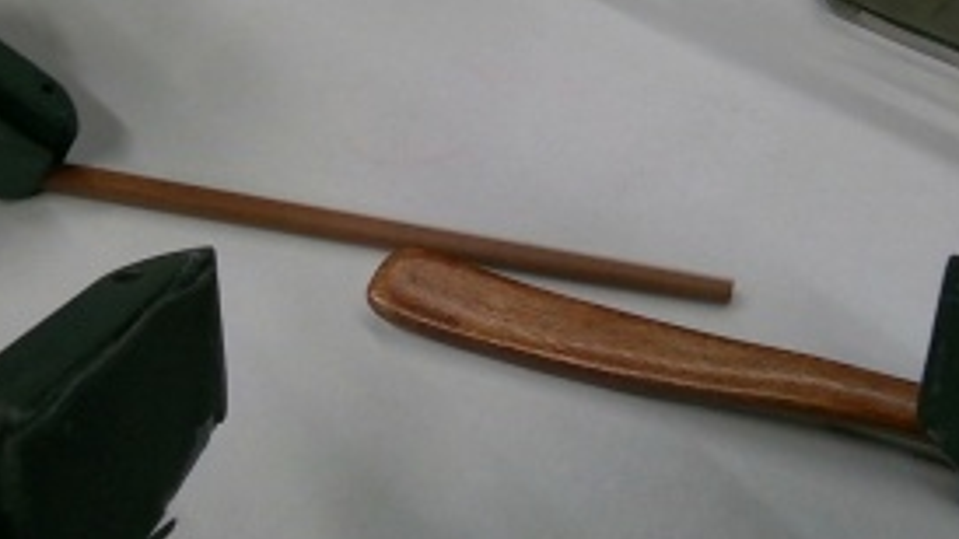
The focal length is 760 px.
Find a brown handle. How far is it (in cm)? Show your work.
Pixel: (551, 334)
Edge pixels: (643, 389), (661, 322)
Apparent size = √((661 − 643)² + (389 − 322)²) = 69 px
Real size ≈ 1.3 cm
Distance = focal length × real size ÷ apparent size = 760 × 1.3 ÷ 69 = 14.3 cm
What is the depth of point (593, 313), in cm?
13.9
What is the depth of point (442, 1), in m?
0.216
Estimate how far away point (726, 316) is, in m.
0.141
